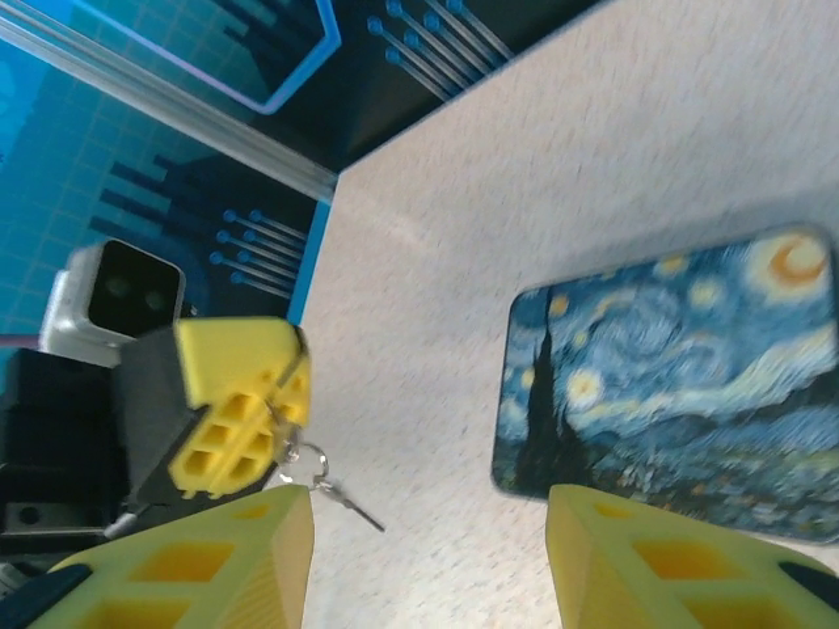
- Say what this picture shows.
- A robot's wrist camera looks down at a pale speckled surface with a flat, rounded rectangle printed with a Starry Night design, beside a second yellow and black gripper.
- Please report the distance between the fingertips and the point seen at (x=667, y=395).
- 18.5 centimeters
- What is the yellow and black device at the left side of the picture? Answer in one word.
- Gripper
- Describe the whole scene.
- A pale speckled surface fills most of the view, with a flat item showing a swirling night sky painting on the right. A yellow and black robot gripper reaches in from the left, near a dark and blue panel with circuit-like lines and a grid. Two yellow fingers, out of focus, appear along the bottom edge.
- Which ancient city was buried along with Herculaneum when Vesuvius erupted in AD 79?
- Pompeii
